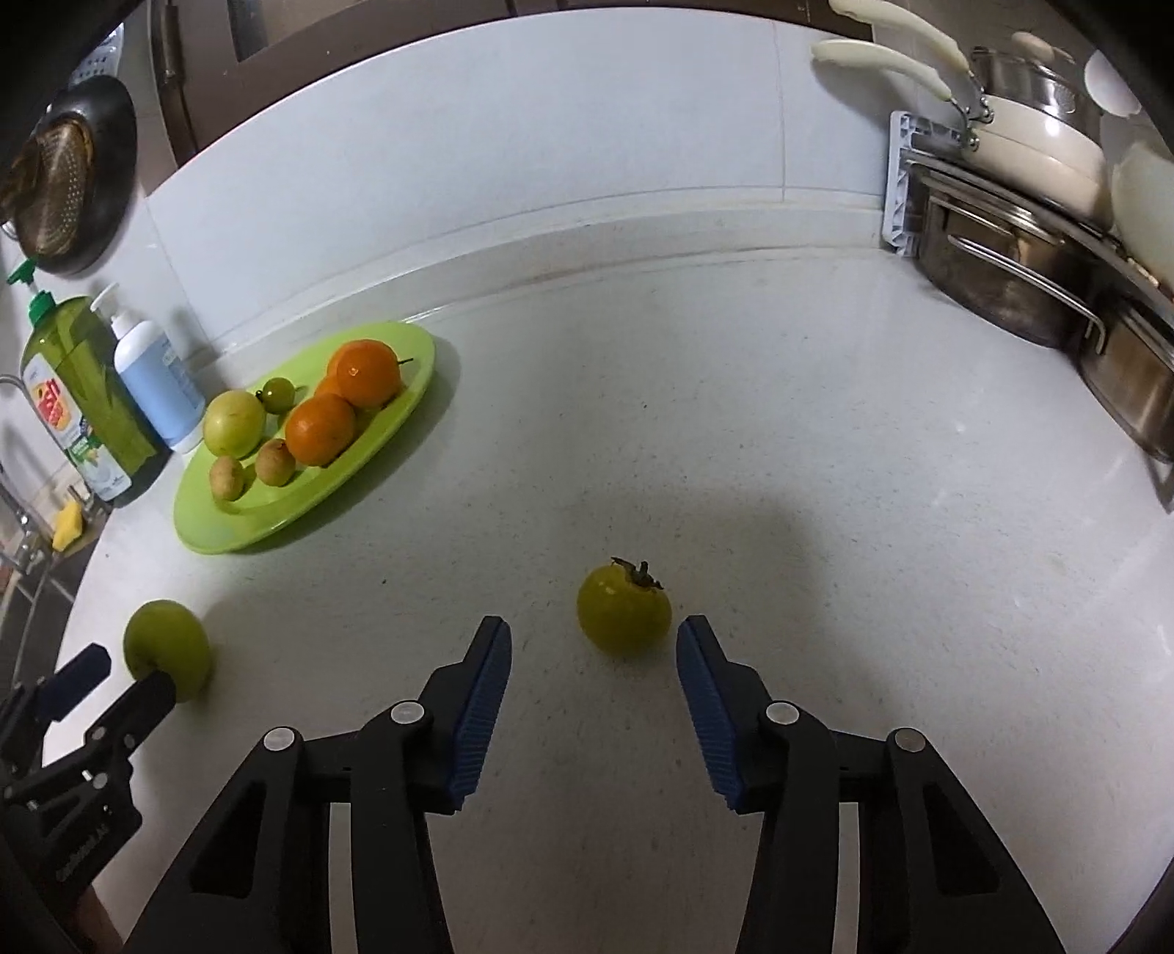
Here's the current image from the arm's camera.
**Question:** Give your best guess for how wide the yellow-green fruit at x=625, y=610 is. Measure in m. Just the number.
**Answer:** 0.028

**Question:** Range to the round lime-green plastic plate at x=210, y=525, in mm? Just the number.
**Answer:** 202

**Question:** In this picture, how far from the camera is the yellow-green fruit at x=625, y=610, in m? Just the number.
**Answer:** 0.129

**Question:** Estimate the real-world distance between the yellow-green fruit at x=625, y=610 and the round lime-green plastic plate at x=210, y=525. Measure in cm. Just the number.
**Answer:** 25.4

